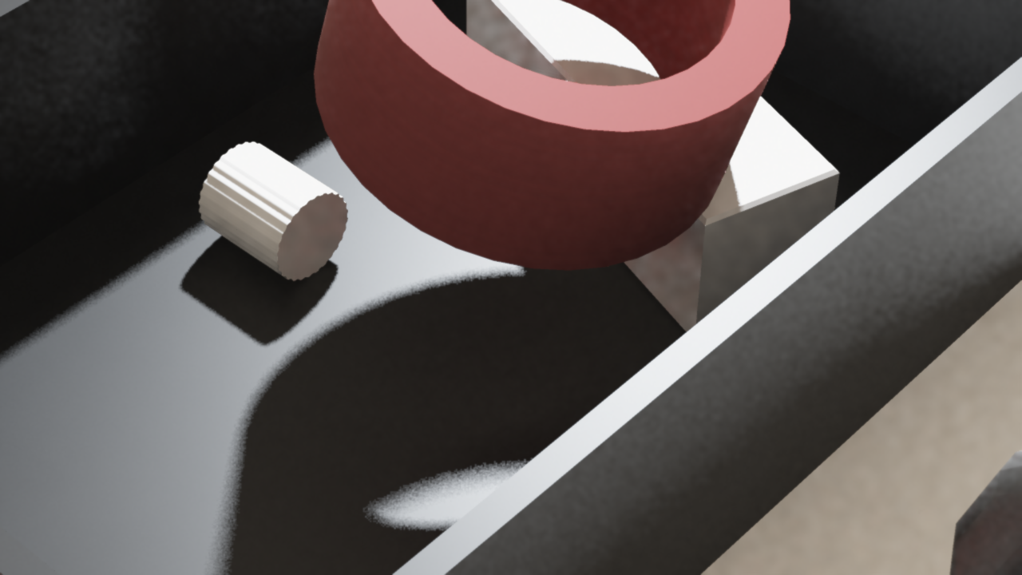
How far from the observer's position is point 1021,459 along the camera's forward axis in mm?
260

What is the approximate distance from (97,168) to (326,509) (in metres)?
0.125

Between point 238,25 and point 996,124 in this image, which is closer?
point 996,124

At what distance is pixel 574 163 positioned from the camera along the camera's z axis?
50.0 cm

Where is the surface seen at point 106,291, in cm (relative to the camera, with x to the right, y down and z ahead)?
(-10.2, 0.1, 58.7)

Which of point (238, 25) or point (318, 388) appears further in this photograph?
point (238, 25)

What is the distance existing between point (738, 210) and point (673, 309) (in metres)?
0.038

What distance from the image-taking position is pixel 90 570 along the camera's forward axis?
0.521m

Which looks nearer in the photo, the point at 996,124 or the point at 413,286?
the point at 996,124

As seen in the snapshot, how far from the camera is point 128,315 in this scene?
58.0 cm

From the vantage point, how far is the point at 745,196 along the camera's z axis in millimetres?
555

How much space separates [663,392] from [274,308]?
0.150 m

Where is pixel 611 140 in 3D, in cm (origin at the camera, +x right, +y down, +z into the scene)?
(2.1, -3.1, 49.5)

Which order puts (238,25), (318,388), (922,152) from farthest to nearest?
(238,25), (318,388), (922,152)

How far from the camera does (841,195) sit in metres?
0.617

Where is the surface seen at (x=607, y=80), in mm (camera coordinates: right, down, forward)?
(24, -52, 586)

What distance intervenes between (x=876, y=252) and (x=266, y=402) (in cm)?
15.1

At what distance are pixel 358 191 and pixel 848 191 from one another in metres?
0.130

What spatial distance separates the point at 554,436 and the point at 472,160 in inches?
3.19

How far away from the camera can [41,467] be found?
21.39 inches

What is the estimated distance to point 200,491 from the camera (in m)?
0.538

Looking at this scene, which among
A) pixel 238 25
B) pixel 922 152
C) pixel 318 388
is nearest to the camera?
pixel 922 152

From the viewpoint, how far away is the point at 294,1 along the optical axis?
24.89 inches
